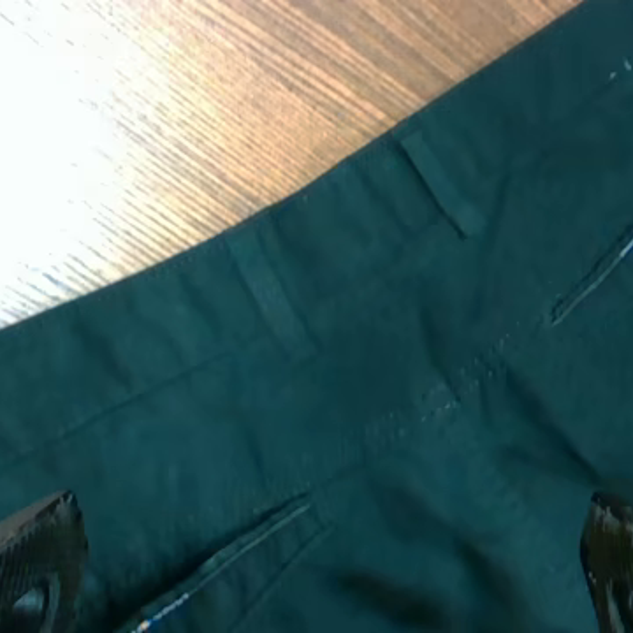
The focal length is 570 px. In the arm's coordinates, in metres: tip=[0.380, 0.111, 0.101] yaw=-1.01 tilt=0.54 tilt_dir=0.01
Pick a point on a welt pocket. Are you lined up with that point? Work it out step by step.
Welt pocket: at (215, 598)
Spot straight below the gripper: (239, 410)
Gap right in the image ≈ -0.008 m
Gap up in the image ≈ -0.066 m
Image right, in the arm's axes = (cos(yaw), sin(yaw)) = (cos(-1.01), sin(-1.01)) = (0.532, -0.847)
Image up, in the arm's axes = (-sin(yaw), cos(yaw)) = (0.847, 0.532)
Move = gap right × image right + gap up × image up = -0.008 × (0.532, -0.847) + (-0.066) × (0.847, 0.532) = (-0.060, -0.028) m
Goal = tip + move = (0.380, 0.111) + (-0.060, -0.028) = (0.320, 0.083) m
Distance to move = √((-0.060)² + (-0.028)²) = 0.066 m
Lined up (within 0.02 m)? 0.066 ≥ 0.02, so no
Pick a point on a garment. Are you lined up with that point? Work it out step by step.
Garment: at (561, 306)
Spot straight below the gripper: (239, 410)
Gap right in the image ≈ 0.138 m
Gap up in the image ≈ 0.039 m
Image right, in the arm's axes = (cos(yaw), sin(yaw)) = (cos(-1.01), sin(-1.01)) = (0.532, -0.847)
Image up, in the arm's axes = (-sin(yaw), cos(yaw)) = (0.847, 0.532)
Move = gap right × image right + gap up × image up = 0.138 × (0.532, -0.847) + 0.039 × (0.847, 0.532) = (0.106, -0.096) m
Goal = tip + move = (0.380, 0.111) + (0.106, -0.096) = (0.486, 0.015) m
Distance to move = √(0.106² + (-0.096)²) = 0.143 m
Lined up (within 0.02 m)? 0.143 ≥ 0.02, so no
